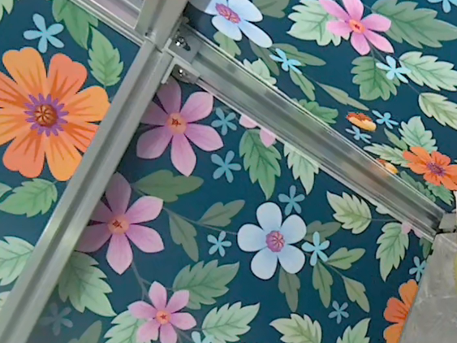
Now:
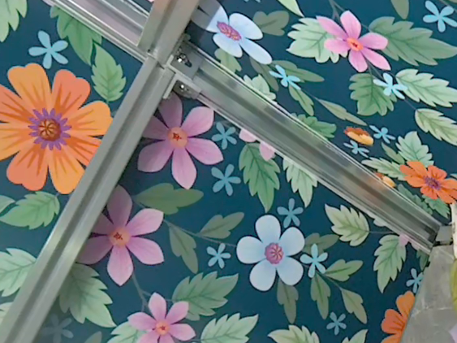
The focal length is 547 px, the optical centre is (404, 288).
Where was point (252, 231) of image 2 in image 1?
[253, 218]
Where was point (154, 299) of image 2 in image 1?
[154, 288]
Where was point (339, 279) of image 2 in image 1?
[341, 267]
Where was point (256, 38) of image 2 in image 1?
[256, 20]
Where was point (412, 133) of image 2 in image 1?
[416, 118]
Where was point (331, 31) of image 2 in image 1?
[333, 12]
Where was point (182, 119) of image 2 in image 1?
[181, 104]
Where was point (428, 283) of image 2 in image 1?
[431, 271]
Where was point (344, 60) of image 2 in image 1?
[346, 43]
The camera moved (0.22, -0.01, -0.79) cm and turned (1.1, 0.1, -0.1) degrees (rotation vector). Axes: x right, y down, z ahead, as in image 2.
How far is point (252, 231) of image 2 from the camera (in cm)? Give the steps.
Match in image 1: (253, 218)
Lens distortion: small
Corrected for the turn = (253, 218) rotated by (-1.1, -0.1, 0.1) degrees = (252, 228)
Parallax in y = 228 − 231 = -3 px, too small to triangulate
Depth by eye ≈ 68.7 cm
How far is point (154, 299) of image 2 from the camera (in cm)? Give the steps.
Match in image 1: (154, 288)
Lens distortion: small
Corrected for the turn = (154, 288) rotated by (-1.1, -0.1, 0.1) degrees = (153, 298)
Parallax in x = 153 − 154 = -1 px, too small to triangulate
Depth by eye ≈ 62.7 cm
